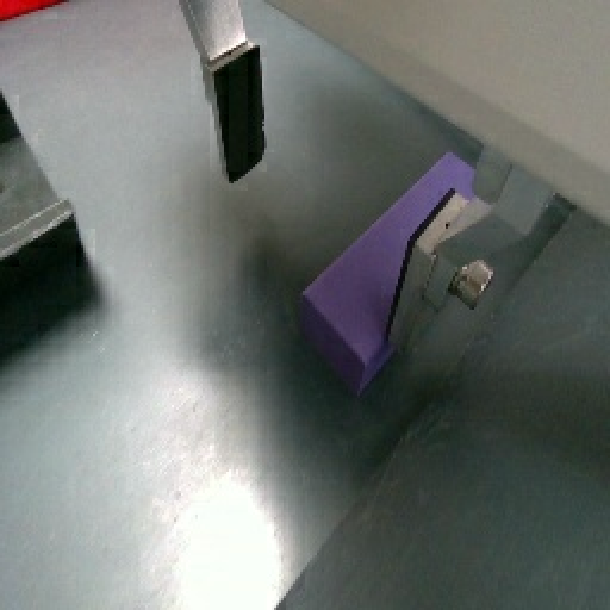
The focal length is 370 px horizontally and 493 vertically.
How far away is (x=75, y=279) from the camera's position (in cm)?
16.5

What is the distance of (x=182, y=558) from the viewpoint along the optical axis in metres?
0.116

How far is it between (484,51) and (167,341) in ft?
0.430

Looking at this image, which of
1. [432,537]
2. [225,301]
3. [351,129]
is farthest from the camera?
[351,129]

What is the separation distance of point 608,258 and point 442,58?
11.9cm

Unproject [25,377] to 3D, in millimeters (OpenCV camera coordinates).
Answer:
(-106, 21, 142)

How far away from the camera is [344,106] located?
9.17 inches

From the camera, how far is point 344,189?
7.77 inches

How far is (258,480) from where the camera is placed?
128mm

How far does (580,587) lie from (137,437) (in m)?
0.129

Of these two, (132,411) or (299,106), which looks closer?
(132,411)

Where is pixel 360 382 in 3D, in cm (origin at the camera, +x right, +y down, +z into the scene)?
(2.2, 2.0, 13.1)

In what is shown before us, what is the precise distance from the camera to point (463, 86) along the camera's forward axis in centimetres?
6.7

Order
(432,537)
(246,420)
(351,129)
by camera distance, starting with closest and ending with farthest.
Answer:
(432,537) → (246,420) → (351,129)

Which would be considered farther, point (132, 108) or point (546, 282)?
point (132, 108)

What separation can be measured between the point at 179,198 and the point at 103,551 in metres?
0.124

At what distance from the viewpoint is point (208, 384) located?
5.66 inches

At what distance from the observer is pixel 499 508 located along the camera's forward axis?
9.0cm

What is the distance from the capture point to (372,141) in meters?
0.217

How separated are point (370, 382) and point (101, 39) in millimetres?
264

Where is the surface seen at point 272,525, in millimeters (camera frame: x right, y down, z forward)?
(-8, 54, 121)

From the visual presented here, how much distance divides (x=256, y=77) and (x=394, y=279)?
0.086 metres

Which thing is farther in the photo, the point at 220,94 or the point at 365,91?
the point at 365,91
